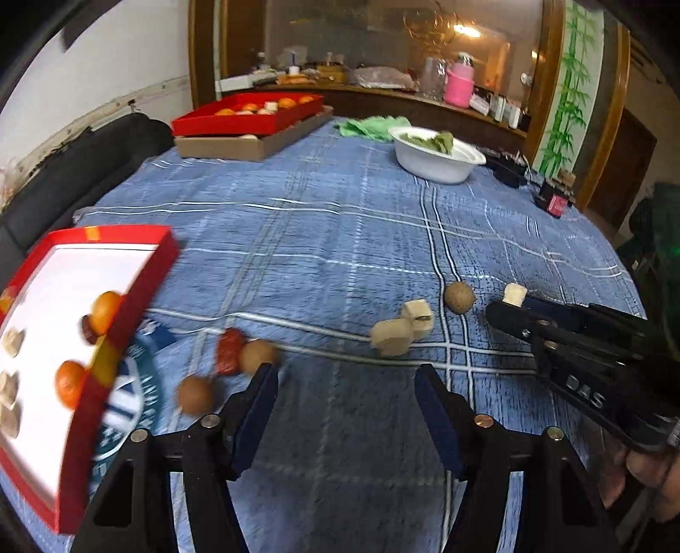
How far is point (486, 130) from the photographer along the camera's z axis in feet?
1.84

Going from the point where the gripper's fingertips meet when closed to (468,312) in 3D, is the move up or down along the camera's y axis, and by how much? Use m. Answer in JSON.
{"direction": "up", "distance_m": 0.027}

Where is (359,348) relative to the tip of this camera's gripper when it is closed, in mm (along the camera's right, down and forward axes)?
(11, -7, 28)

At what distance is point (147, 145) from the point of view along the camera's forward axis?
78.1 cm

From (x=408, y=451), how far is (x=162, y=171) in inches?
19.86

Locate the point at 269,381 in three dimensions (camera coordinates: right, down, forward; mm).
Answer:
(-30, 33, 103)

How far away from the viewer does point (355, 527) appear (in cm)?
9.2

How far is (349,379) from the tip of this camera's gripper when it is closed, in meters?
0.02

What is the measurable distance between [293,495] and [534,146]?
931 mm

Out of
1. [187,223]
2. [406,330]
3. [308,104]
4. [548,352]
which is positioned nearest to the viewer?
[548,352]

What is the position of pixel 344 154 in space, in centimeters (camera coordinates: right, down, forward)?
(0.3, -23.4, 36.7)

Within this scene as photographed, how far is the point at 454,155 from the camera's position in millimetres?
345

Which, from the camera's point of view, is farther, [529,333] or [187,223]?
[187,223]

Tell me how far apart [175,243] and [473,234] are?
295 millimetres

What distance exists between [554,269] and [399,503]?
28.8 cm

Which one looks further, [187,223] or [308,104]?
[308,104]

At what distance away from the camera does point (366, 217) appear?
0.817 ft

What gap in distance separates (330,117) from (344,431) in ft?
2.03

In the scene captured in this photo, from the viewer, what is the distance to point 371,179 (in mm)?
308

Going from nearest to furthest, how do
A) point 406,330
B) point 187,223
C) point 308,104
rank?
point 406,330, point 187,223, point 308,104

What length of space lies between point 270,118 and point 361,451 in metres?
0.42

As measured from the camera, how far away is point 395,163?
0.36 m

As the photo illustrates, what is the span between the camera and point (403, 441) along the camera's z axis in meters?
0.12

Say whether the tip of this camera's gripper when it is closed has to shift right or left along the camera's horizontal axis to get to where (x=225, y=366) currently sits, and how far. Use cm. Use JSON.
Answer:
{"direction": "left", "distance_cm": 6.4}

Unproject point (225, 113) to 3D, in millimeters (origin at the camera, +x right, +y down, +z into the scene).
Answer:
(-215, -346, 354)

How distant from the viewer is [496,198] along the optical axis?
325mm

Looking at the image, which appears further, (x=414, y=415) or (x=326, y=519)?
(x=414, y=415)
